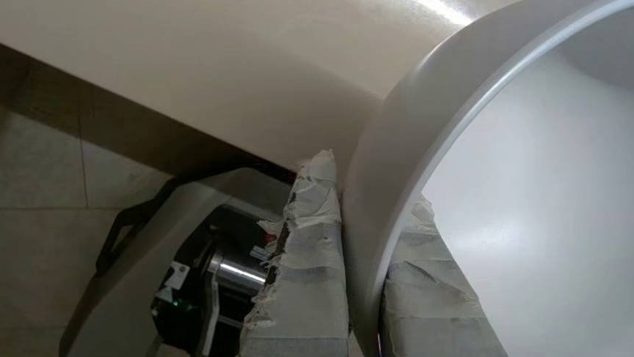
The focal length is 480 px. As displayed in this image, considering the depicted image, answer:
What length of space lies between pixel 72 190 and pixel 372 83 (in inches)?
42.72

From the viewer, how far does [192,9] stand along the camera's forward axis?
0.780 feet

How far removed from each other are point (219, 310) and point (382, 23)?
2.804 feet

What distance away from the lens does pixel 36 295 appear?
3.950ft

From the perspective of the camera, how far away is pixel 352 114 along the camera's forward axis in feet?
0.89

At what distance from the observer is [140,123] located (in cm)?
113.9

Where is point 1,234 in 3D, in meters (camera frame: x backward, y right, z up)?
(-1.146, -0.773, -0.137)

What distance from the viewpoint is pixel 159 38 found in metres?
0.24

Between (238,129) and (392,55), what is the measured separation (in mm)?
94

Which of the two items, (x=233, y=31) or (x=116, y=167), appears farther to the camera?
(x=116, y=167)

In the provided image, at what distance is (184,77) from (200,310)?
0.86 meters

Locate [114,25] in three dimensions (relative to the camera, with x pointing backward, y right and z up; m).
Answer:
(-0.232, -0.098, 0.074)

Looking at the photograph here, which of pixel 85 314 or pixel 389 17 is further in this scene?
pixel 85 314

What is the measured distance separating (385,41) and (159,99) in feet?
0.41

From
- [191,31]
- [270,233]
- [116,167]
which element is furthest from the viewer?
[116,167]

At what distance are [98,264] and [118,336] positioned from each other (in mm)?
161

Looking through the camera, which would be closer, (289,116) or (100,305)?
(289,116)

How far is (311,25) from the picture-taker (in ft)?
0.83

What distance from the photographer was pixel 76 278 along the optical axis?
121.0cm

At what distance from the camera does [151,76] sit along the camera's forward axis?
240 mm

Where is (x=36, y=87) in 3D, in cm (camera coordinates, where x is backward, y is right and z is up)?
(-107.4, -63.4, 20.6)

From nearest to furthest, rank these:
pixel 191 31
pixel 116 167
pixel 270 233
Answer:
pixel 191 31 → pixel 270 233 → pixel 116 167

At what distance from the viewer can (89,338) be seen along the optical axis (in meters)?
0.99
